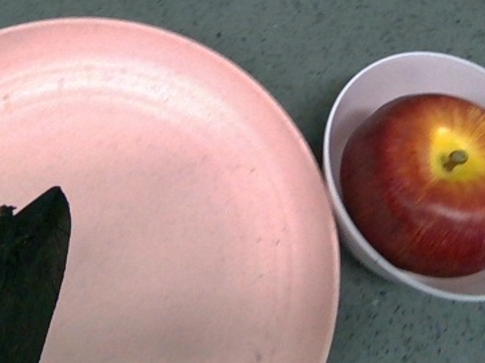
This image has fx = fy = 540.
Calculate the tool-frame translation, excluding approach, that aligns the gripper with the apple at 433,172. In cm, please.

right 6.9 centimetres, then down 6.2 centimetres

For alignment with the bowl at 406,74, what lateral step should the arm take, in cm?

right 7.6 centimetres

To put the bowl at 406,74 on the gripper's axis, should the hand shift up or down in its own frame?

down

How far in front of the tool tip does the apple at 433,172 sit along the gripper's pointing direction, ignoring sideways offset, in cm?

9.5 centimetres

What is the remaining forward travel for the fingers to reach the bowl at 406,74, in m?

0.167 metres

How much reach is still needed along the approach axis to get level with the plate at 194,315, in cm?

8.0 centimetres

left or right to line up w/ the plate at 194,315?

left

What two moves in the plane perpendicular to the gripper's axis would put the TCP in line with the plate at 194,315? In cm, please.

left 2.9 centimetres, then down 12.9 centimetres

